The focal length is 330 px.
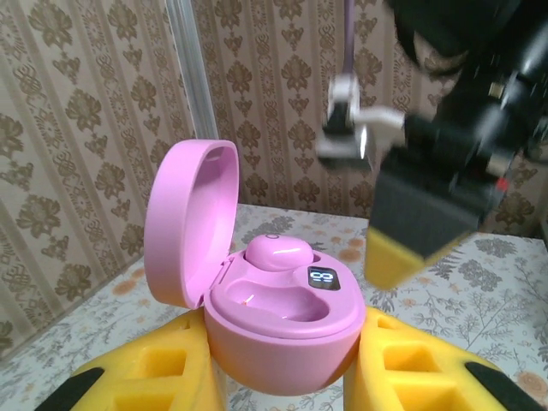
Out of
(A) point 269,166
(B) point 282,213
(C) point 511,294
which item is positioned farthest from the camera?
(A) point 269,166

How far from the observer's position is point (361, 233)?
66.0 cm

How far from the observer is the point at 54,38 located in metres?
0.53

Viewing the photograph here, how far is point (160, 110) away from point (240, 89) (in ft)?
0.61

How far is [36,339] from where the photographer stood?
1.673 feet

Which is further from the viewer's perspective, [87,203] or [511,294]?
[87,203]

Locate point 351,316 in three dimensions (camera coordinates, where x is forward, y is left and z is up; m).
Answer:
(0.072, -0.016, -0.024)

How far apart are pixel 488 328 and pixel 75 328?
601 millimetres

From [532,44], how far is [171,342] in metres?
0.25

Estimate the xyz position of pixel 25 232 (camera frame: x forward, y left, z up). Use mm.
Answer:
(519, 396, -42)

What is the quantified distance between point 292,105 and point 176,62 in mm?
288

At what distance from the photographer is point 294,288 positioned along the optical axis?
8.5cm

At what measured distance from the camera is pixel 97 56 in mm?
593

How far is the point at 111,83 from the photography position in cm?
62.5

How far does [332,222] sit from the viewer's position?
0.71 metres

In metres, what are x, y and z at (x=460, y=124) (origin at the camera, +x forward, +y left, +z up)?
(0.198, -0.110, 0.049)

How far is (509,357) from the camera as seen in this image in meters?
0.39

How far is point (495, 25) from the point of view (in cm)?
18.7

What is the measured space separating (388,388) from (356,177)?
2.336 feet

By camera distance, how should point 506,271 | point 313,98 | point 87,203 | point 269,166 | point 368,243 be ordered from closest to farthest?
point 368,243 < point 506,271 < point 87,203 < point 313,98 < point 269,166

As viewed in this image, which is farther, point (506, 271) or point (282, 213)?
point (282, 213)

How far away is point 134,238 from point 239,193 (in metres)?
0.31

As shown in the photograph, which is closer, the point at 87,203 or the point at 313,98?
the point at 87,203
